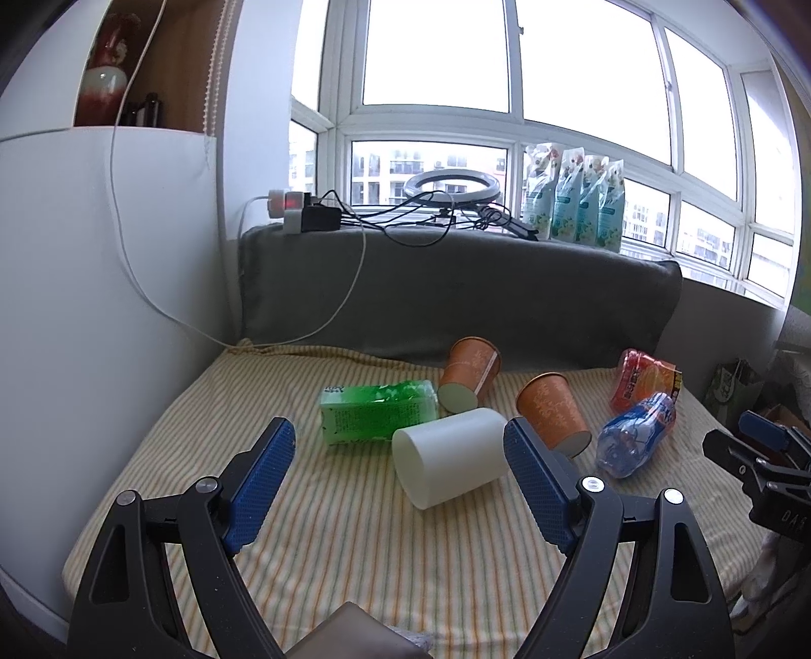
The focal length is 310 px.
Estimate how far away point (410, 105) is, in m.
0.96
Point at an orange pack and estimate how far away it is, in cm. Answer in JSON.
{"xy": [641, 378], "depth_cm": 31.7}
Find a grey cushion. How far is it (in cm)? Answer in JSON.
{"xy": [456, 289], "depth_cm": 47.6}
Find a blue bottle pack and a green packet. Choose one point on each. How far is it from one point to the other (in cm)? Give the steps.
Blue bottle pack: pixel (635, 438), depth ≈ 23.0 cm
Green packet: pixel (377, 411), depth ≈ 29.8 cm
Difference across the image ≈ 25.5 cm
Depth difference = 29.8 − 23.0 = 6.8 cm
Straight-line distance = √(difference across the image² + depth difference²) = √(25.5² + 6.8²) = 26.4 cm
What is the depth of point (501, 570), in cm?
18.3
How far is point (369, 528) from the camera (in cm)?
22.4
